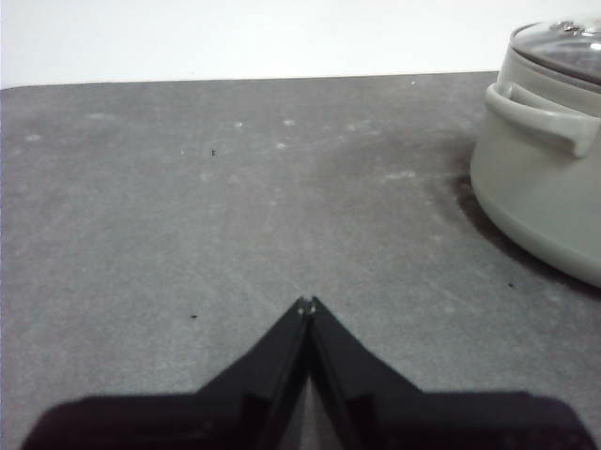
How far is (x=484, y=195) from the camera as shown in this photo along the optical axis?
340 mm

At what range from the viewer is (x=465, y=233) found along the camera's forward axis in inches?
13.87

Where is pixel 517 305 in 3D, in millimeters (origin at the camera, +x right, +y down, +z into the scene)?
(141, 53, 287)

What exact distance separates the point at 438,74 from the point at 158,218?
54.9 centimetres

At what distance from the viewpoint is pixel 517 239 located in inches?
12.35

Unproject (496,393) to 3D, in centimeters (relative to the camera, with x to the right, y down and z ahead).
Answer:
(2.5, 2.2, 5.7)

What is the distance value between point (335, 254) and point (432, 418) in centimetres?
27.6

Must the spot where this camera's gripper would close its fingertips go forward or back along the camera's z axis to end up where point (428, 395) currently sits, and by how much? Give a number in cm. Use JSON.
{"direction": "back", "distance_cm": 7.6}

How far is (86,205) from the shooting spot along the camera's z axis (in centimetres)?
37.8

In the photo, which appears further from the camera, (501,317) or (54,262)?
(54,262)

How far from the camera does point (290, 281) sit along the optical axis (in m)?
0.30

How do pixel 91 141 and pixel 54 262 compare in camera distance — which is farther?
pixel 91 141

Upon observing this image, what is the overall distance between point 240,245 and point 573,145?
23.3cm

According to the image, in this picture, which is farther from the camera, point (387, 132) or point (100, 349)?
point (387, 132)

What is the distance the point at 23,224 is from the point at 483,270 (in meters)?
0.37

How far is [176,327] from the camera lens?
267 mm

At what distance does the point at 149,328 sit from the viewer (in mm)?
266

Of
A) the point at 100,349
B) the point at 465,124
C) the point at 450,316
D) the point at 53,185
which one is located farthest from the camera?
the point at 465,124

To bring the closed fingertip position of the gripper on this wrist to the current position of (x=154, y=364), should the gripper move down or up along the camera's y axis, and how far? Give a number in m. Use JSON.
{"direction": "down", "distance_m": 0.053}

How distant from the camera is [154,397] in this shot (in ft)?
0.19

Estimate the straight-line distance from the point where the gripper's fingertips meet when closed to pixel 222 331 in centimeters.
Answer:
14.8

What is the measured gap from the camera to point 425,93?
0.64 metres

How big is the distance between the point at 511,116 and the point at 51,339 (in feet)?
1.01

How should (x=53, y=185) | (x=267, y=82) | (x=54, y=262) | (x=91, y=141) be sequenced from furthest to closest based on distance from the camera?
(x=267, y=82) > (x=91, y=141) > (x=53, y=185) > (x=54, y=262)

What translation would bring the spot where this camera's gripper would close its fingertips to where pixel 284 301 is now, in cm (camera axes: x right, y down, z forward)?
(-1.6, 2.4, 15.4)

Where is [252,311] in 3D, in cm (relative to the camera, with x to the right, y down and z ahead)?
(-3.6, 5.7, 27.8)

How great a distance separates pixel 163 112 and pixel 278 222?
298mm
